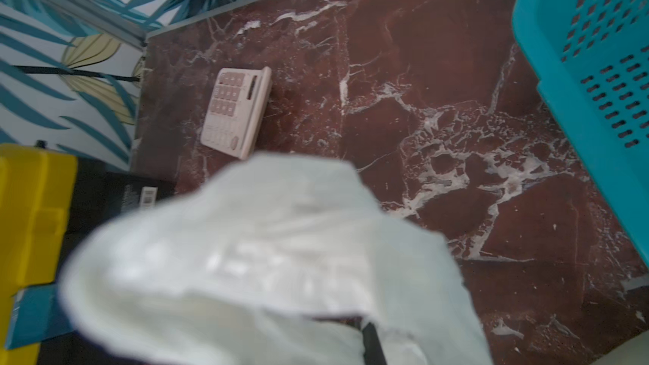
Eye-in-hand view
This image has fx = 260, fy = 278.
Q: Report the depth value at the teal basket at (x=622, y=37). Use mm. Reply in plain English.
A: From the viewpoint of this photo, the teal basket is 220 mm away.
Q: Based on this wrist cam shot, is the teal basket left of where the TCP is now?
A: Nope
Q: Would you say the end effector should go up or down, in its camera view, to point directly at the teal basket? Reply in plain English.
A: To be aimed dead at the teal basket, I should move in my camera view up.
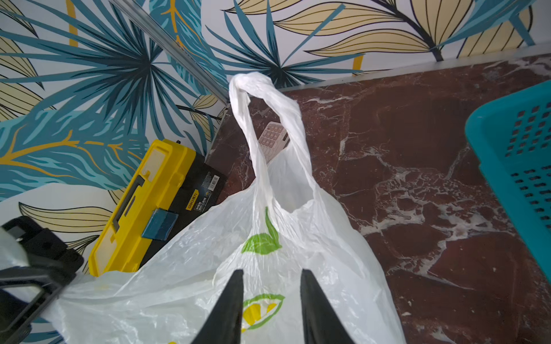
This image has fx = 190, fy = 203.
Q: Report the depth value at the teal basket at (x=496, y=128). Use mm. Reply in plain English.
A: From the viewpoint of this photo, the teal basket is 224 mm away.
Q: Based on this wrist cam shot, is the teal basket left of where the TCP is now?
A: Nope
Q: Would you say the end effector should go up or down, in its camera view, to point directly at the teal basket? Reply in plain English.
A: To be aimed dead at the teal basket, I should move in my camera view up.
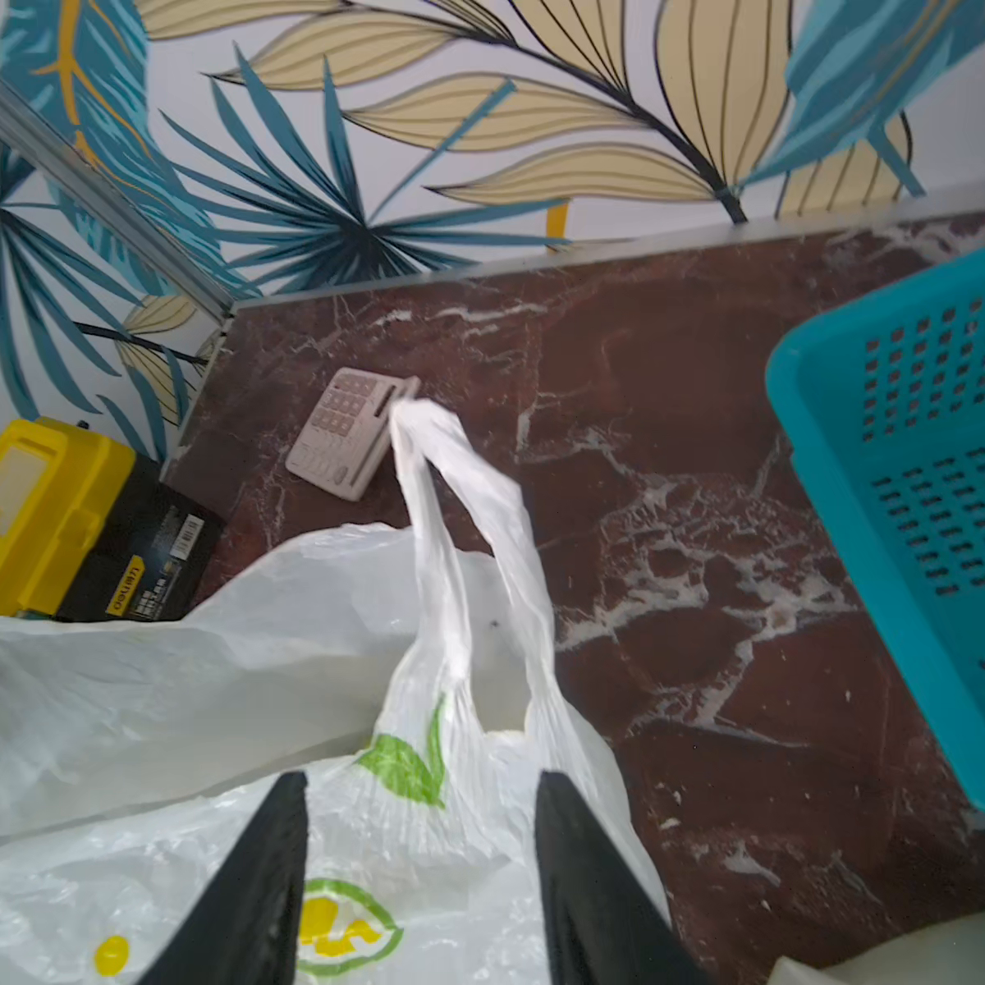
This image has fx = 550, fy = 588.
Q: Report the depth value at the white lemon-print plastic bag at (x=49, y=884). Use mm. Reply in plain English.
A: From the viewpoint of this photo, the white lemon-print plastic bag is 195 mm away.
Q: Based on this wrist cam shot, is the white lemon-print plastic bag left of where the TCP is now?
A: Yep
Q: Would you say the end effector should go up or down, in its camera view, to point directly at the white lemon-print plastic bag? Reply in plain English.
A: To be aimed dead at the white lemon-print plastic bag, I should move in my camera view down.
